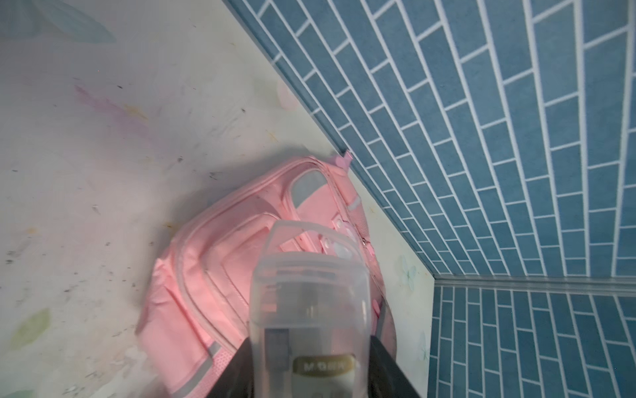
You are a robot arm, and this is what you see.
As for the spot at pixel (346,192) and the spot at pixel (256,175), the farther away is the spot at pixel (346,192).
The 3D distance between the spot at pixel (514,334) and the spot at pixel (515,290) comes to 13.1 cm.
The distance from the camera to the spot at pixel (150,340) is 20.6 cm.
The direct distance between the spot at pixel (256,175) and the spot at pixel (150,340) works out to 24.0 cm.
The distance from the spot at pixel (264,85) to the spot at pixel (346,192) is 23.8 cm.
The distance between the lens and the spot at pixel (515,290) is 72.3 cm.
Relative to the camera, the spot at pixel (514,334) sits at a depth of 66.8 cm.
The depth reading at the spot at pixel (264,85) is 40.3 cm.
